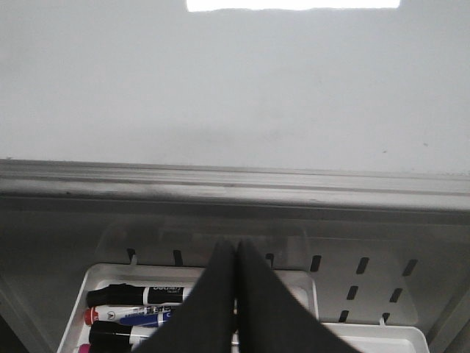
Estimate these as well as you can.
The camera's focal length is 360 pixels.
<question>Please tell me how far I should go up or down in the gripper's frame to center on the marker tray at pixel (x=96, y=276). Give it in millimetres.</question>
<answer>Down 134 millimetres</answer>
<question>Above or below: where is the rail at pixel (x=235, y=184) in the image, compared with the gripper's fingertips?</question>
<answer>Above</answer>
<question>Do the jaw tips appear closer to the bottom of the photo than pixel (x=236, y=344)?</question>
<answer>No</answer>
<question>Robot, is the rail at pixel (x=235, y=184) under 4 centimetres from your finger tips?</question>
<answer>No</answer>
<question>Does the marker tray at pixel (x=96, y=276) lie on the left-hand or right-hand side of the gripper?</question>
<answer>Left</answer>
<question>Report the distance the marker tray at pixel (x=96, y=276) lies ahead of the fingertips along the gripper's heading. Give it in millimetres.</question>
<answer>174 millimetres</answer>
